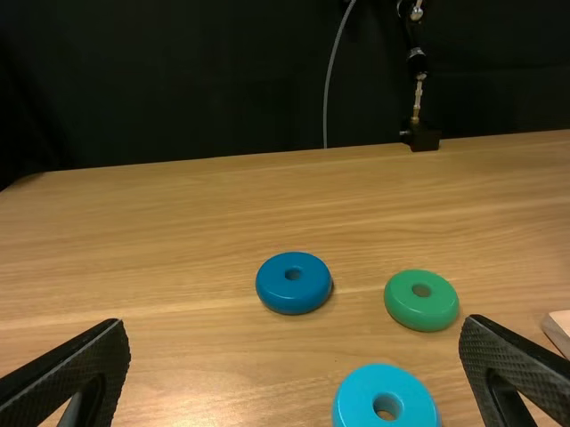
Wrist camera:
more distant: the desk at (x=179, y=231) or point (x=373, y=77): point (x=373, y=77)
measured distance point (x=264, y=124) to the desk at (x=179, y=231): 330mm
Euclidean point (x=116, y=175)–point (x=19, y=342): 330mm
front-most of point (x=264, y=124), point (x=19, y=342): point (x=19, y=342)
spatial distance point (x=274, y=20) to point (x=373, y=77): 209mm
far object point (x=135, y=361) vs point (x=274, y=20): point (x=274, y=20)
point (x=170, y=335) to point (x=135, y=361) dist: 30mm
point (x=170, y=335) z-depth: 279mm
